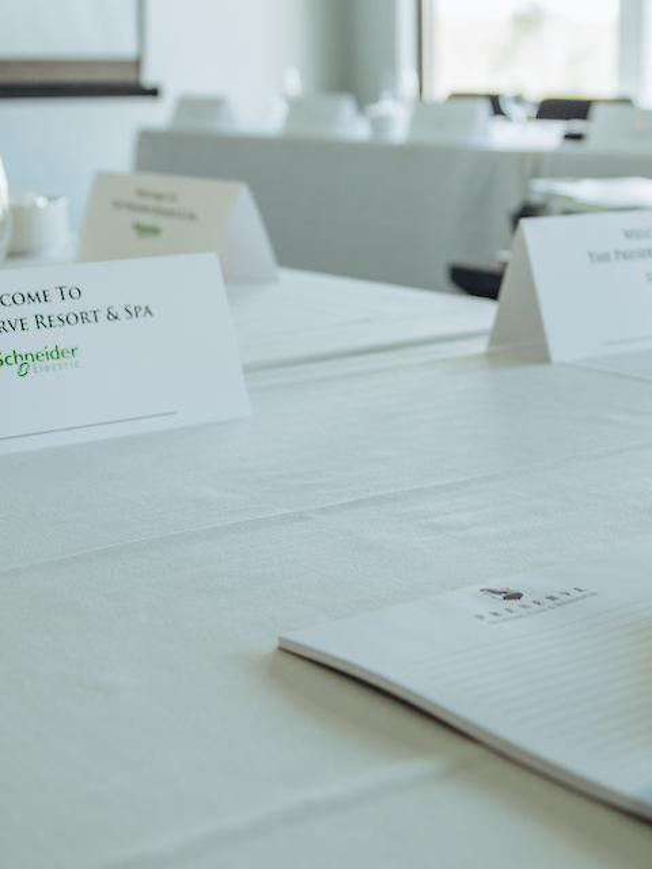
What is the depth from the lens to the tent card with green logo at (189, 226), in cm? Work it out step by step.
Edge pixels: (80, 234), (275, 260)
True size parallel to the image plane: about 18.3 cm
Size in pixels = sqrt((275 - 80)^2 + (260 - 234)^2) = 197 px
Focal length: about 2010 px
Distance = focal length * true size / size in pixels = 2010 * 18.3 / 197 = 186.7 cm
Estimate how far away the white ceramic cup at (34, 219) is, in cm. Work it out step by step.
Edge pixels: (30, 191), (30, 253)
True size parallel to the image plane: about 6.2 cm
Size in pixels = 253 - 191 = 62 px
Distance = focal length * true size / size in pixels = 2010 * 6.2 / 62 = 201.0 cm
